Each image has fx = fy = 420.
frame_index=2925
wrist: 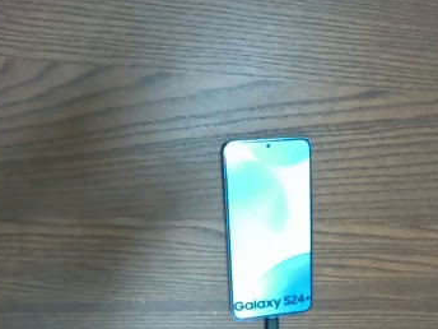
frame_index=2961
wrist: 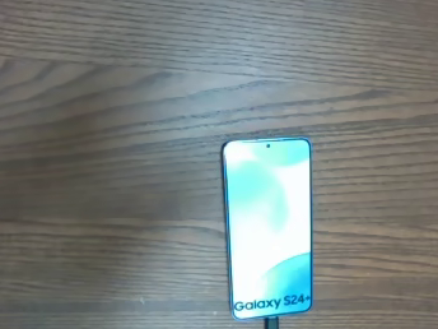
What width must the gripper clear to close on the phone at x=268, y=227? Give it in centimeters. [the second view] roughly 7.4 centimeters
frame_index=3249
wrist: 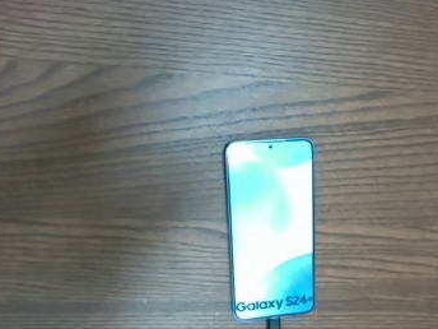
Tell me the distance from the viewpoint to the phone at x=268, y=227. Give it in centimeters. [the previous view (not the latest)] roughly 35.7 centimeters
